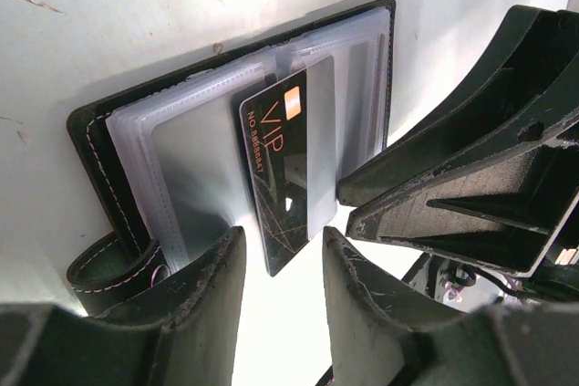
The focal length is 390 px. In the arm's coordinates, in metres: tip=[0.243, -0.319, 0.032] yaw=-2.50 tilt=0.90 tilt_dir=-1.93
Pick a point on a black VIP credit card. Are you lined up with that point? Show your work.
Black VIP credit card: at (273, 112)
Spot straight below the gripper: (255, 221)
Error right in the image: about 0.010 m
Error up in the image: about 0.043 m
Image right, in the arm's axes = (cos(yaw), sin(yaw)) = (cos(-2.50), sin(-2.50)) = (-0.801, -0.598)
Image up, in the arm's axes = (-sin(yaw), cos(yaw)) = (0.598, -0.801)
Move = error right * image right + error up * image up = 0.010 * (-0.801, -0.598) + 0.043 * (0.598, -0.801) = (0.018, -0.040) m
Target = tip + move = (0.243, -0.319) + (0.018, -0.040) = (0.261, -0.359) m
Distance to move = sqrt(0.018^2 + (-0.040)^2) = 0.044 m
Lined up (within 0.02 m)? 0.044 >= 0.02, so no
